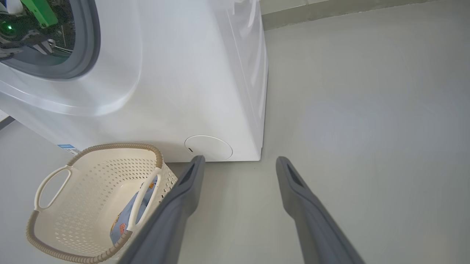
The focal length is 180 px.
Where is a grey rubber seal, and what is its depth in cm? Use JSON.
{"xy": [90, 47], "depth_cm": 25.3}
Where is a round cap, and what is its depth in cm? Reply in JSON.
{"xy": [208, 147], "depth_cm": 39.4}
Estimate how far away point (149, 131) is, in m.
0.373
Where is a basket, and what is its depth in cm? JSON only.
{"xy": [110, 145], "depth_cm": 41.5}
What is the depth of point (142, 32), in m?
0.207
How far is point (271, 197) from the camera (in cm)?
37.5
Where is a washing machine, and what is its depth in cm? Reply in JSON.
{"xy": [183, 73], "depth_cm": 24.7}
